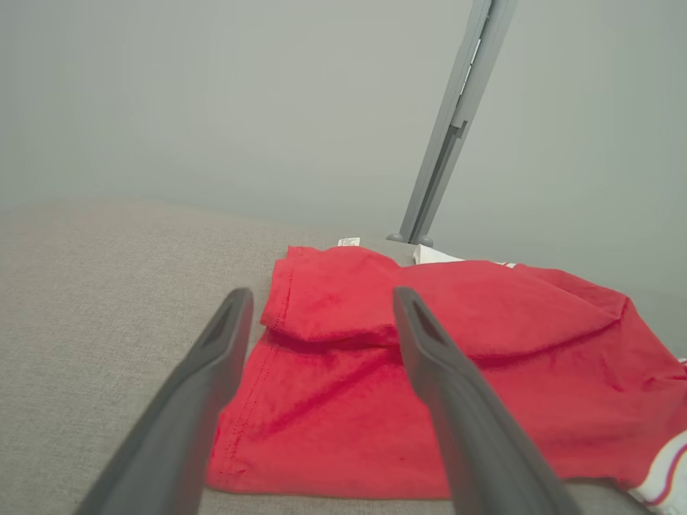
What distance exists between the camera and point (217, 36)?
0.62 meters

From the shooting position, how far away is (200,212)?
47.5cm

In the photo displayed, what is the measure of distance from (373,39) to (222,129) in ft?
1.08

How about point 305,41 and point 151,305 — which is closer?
point 151,305

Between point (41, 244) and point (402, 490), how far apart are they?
1.301 feet

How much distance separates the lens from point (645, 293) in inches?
21.13

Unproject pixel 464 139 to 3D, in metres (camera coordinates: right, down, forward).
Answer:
(0.248, -0.242, 0.741)

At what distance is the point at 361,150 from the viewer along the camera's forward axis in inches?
28.98

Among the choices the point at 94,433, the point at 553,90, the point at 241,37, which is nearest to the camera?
the point at 94,433

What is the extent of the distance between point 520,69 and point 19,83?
952 millimetres

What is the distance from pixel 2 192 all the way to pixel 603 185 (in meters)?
1.34

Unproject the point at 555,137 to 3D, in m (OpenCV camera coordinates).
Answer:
(0.437, -0.248, 0.742)

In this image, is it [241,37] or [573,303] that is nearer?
[573,303]

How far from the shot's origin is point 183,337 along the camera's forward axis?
0.856ft

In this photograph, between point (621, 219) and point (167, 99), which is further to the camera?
point (621, 219)

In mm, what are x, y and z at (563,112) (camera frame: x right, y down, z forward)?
(438, -289, 717)

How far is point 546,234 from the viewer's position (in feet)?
2.81

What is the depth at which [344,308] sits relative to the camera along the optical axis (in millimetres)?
289

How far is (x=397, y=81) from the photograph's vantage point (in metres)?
0.67

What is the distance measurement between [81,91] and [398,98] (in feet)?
1.99

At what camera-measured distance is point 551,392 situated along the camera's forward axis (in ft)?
0.91

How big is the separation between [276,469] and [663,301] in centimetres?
61.7

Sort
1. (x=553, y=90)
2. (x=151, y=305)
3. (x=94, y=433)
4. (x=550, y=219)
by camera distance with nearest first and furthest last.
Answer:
(x=94, y=433) < (x=151, y=305) < (x=553, y=90) < (x=550, y=219)
